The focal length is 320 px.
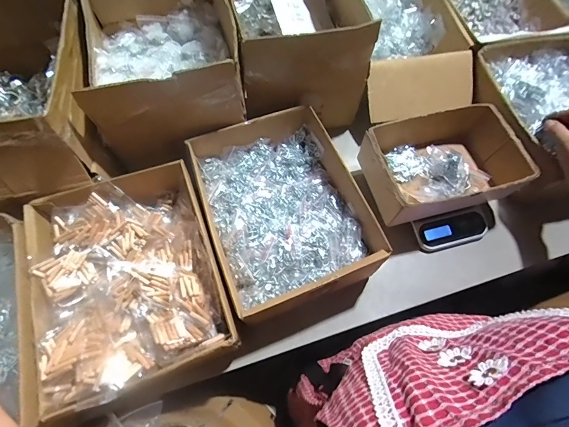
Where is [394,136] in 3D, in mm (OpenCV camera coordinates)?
(215, -150, 617)

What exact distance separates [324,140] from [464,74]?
374 millimetres

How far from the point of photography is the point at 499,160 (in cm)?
59.7

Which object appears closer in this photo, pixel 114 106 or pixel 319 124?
pixel 114 106

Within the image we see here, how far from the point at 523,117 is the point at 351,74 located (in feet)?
1.081

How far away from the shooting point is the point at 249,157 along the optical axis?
1.980 ft

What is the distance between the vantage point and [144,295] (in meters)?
0.436

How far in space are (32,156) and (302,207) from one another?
0.418 meters

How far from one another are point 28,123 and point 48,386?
33.9cm

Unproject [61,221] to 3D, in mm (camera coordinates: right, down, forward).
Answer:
(-342, 13, 486)

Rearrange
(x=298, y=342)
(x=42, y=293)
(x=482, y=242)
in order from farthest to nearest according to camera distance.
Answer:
1. (x=482, y=242)
2. (x=298, y=342)
3. (x=42, y=293)

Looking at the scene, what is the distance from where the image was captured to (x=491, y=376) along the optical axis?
0.221m

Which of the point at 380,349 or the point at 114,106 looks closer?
the point at 380,349

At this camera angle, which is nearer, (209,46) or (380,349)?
(380,349)

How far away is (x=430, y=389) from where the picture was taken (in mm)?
227

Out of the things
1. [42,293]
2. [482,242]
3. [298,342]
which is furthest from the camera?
[482,242]

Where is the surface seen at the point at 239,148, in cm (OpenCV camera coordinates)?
(-8.5, -12.3, 59.7)

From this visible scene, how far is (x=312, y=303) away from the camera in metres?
0.552

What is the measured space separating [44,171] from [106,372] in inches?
12.03

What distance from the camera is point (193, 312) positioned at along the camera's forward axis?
1.402 feet

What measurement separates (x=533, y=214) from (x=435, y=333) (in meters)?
0.455

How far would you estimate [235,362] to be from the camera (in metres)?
0.507

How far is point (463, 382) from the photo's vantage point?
0.768ft
